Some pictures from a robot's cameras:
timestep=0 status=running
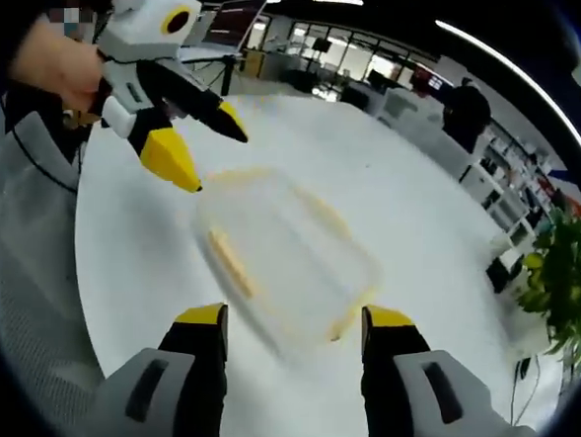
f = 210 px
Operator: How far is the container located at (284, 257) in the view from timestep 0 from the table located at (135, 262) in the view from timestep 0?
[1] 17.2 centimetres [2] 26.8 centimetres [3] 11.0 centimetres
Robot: 1
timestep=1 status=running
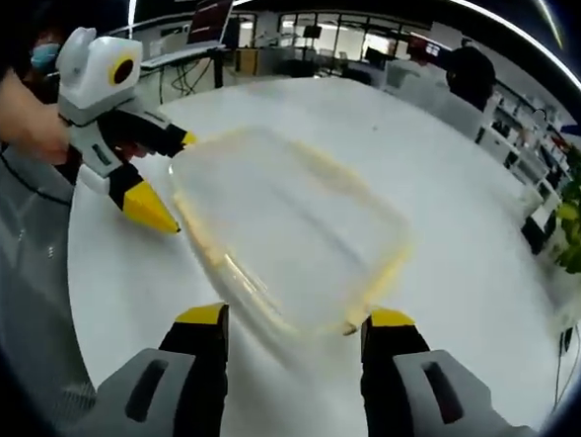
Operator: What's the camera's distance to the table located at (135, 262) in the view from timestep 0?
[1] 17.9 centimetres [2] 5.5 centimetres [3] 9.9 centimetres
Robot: 1
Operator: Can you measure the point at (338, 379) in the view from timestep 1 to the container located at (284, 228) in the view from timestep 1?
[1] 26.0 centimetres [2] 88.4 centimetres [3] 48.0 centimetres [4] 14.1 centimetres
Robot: 4
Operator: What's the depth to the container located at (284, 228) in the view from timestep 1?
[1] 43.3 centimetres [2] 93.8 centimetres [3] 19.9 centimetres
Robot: 3
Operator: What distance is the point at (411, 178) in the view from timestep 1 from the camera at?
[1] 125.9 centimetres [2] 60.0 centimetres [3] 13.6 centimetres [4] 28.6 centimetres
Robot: 4
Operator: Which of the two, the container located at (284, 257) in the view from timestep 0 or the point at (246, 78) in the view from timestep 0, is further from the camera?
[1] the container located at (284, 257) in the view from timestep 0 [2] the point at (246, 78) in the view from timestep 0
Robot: 2
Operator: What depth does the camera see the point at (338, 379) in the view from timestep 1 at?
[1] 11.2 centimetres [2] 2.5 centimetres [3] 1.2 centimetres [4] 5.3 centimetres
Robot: 1
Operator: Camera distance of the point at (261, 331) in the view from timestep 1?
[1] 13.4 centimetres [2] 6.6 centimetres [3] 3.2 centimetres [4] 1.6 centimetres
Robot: 1
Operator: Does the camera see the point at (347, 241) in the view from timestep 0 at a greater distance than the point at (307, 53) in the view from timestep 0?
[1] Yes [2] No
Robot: 2
